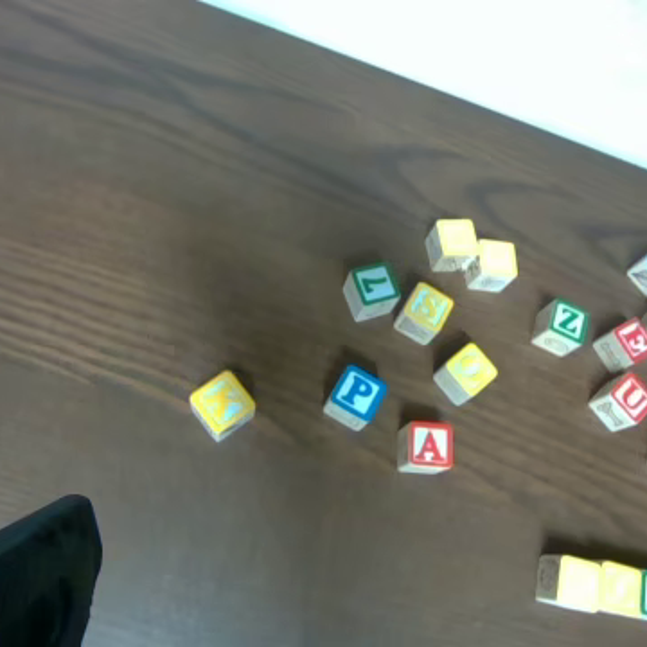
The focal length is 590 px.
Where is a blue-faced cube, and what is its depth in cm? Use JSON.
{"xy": [353, 403], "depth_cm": 38.3}
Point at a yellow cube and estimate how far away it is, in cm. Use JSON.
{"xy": [221, 403], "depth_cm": 36.3}
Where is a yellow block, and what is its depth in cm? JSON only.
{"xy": [620, 586], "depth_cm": 38.2}
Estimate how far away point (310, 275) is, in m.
0.442
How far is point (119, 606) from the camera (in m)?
0.337
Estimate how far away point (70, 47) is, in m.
0.465
